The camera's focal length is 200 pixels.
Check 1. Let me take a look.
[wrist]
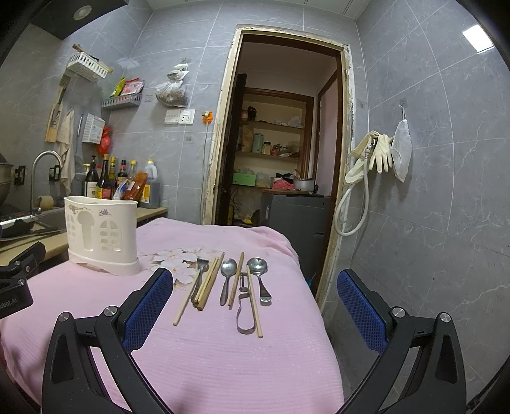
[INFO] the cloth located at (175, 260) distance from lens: 15 inches
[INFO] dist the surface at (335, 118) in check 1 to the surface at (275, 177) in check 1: 39 inches
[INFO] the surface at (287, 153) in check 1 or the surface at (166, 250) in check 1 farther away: the surface at (287, 153) in check 1
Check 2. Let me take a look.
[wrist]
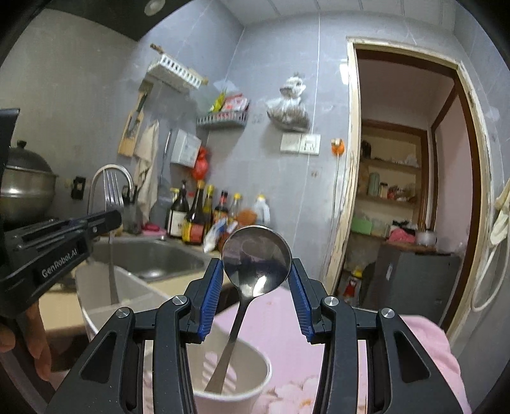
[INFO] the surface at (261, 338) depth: 11 inches
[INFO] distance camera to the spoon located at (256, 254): 4 inches
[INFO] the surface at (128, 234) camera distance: 27 inches
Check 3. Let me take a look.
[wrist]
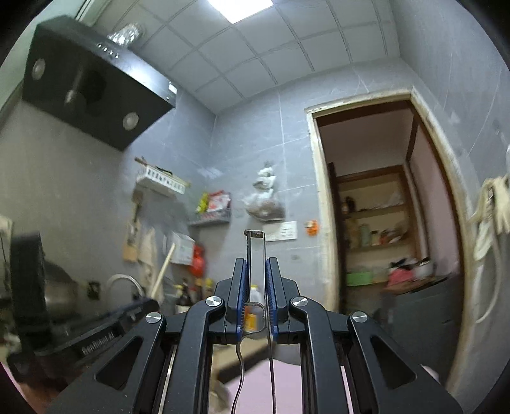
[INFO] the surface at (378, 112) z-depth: 36 inches
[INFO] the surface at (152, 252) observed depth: 33 inches
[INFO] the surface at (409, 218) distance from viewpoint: 61 inches
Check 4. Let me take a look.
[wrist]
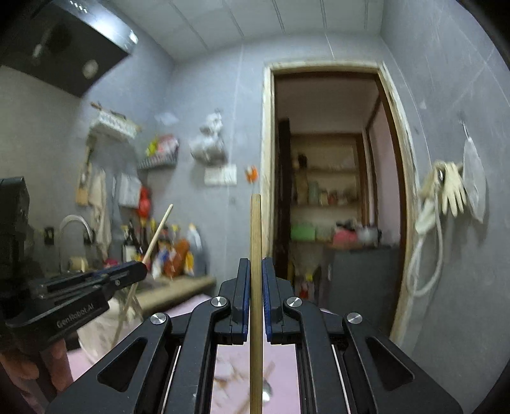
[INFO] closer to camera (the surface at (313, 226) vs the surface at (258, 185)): the surface at (258, 185)
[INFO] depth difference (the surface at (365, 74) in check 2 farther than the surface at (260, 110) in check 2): 13 inches
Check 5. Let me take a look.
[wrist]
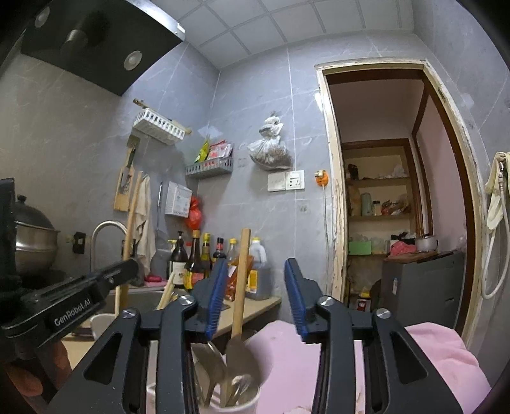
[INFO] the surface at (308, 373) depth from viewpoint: 9 inches
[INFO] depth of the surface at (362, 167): 74 inches
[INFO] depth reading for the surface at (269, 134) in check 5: 33 inches
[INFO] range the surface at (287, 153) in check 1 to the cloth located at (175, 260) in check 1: 82 inches
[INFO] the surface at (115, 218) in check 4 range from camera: 35 inches
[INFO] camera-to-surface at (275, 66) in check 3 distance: 42 inches
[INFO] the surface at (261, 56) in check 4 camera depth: 38 inches
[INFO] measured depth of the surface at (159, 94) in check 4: 43 inches
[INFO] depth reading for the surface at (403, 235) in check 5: 59 inches
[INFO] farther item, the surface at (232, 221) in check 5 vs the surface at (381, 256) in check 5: the surface at (381, 256) in check 5
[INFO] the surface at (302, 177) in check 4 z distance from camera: 84 inches
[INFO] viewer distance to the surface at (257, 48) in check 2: 36 inches
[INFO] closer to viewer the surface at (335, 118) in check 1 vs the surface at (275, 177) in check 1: the surface at (335, 118) in check 1
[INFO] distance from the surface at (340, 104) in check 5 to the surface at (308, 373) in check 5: 79 inches
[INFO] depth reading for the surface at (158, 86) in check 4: 42 inches
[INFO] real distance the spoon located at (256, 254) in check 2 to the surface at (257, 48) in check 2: 53 inches
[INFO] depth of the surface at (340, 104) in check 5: 61 inches
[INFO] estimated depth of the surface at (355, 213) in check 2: 71 inches
